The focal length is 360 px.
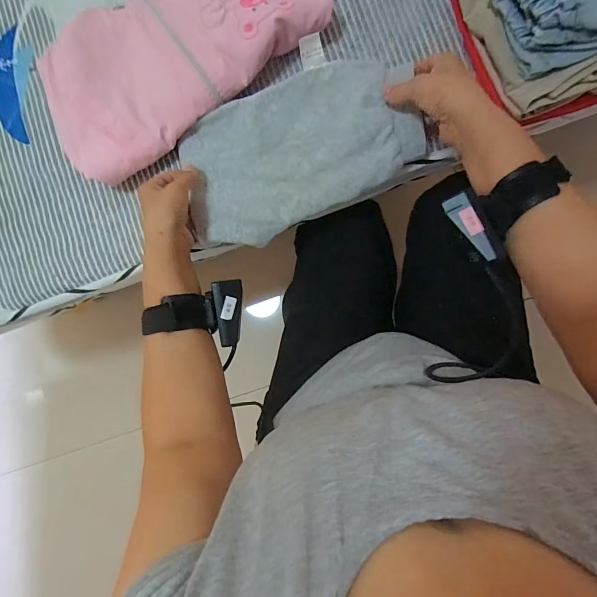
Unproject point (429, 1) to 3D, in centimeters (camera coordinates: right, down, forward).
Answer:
(16.2, -36.8, 45.1)

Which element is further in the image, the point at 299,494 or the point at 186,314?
the point at 186,314

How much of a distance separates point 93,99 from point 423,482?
0.523 m

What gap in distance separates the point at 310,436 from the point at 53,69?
0.522m

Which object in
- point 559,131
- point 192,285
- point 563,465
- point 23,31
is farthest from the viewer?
point 559,131

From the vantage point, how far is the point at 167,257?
1.182 ft

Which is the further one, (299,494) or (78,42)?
(78,42)

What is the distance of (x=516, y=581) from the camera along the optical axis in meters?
0.161

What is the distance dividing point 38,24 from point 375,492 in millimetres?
697

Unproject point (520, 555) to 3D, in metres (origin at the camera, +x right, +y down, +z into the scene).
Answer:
(0.104, 0.121, 0.171)

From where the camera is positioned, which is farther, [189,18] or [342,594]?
[189,18]

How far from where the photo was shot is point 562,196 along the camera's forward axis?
0.286m

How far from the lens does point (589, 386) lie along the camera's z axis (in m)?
0.279

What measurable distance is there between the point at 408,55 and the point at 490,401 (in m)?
0.421

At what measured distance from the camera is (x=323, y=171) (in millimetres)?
430

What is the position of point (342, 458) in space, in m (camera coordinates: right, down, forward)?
(0.029, 0.103, 0.235)

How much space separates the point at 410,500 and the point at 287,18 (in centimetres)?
48.6

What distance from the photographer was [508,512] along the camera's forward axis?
0.190 meters

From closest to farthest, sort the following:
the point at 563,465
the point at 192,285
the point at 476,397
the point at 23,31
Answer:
the point at 563,465
the point at 476,397
the point at 192,285
the point at 23,31

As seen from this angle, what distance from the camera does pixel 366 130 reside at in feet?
1.335

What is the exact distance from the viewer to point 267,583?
0.594 feet

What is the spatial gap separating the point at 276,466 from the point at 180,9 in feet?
1.682

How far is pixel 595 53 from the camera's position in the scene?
1.182 ft
